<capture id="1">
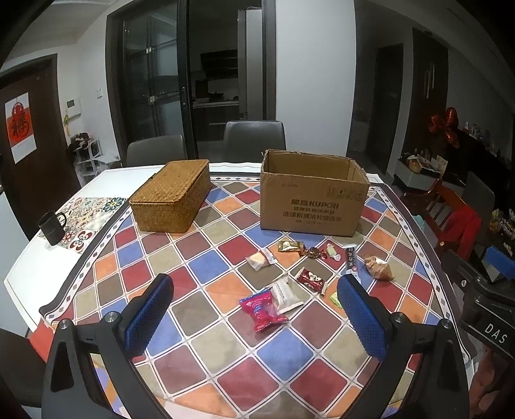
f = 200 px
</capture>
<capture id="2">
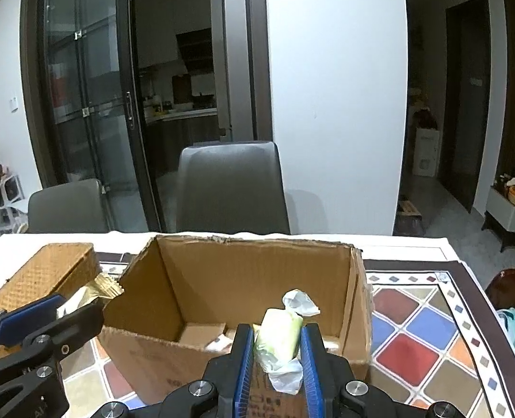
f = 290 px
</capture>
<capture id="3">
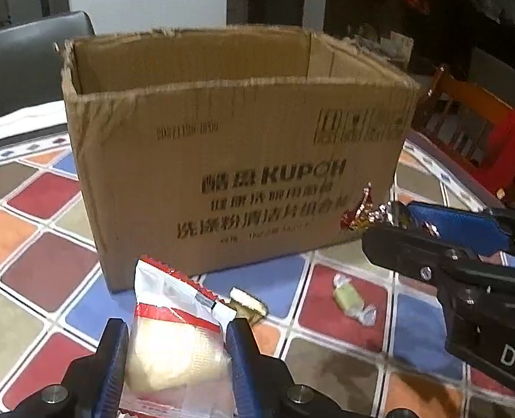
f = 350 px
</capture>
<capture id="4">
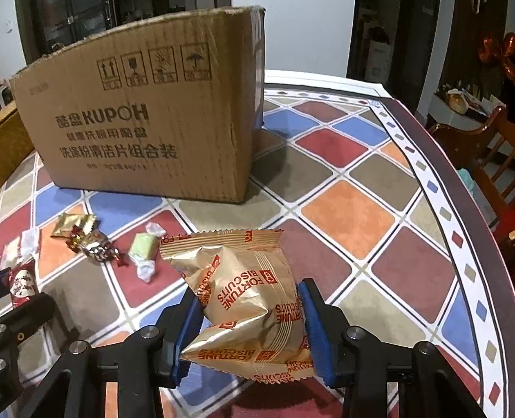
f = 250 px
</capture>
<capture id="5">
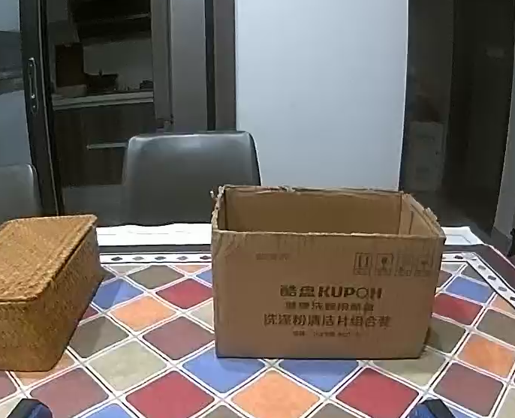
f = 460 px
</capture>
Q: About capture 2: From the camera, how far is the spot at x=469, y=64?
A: 2114 mm
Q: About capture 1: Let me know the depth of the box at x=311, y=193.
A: 391 mm
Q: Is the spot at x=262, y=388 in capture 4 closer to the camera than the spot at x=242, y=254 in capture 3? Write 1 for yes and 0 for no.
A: 1
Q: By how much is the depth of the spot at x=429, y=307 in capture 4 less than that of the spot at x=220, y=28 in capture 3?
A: 143 mm
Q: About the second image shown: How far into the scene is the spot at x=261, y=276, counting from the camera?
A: 326 mm
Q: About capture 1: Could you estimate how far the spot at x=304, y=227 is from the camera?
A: 452 mm
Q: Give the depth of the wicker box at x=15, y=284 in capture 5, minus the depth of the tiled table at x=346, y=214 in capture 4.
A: 239 mm
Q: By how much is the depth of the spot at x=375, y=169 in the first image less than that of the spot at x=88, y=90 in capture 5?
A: 986 mm
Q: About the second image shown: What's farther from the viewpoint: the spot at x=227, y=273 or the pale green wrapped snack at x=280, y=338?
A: the spot at x=227, y=273
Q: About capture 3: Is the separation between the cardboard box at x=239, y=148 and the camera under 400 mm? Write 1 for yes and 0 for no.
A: 1
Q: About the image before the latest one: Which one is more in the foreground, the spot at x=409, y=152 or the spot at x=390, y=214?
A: the spot at x=390, y=214
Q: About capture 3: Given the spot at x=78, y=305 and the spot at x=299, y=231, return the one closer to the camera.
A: the spot at x=78, y=305
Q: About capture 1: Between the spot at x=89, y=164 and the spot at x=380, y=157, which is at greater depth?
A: the spot at x=380, y=157
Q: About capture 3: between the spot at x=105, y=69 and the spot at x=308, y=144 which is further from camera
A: the spot at x=105, y=69
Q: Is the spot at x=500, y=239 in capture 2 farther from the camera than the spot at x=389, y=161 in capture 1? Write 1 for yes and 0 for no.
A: 0
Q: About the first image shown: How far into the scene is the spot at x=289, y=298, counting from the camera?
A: 312 mm
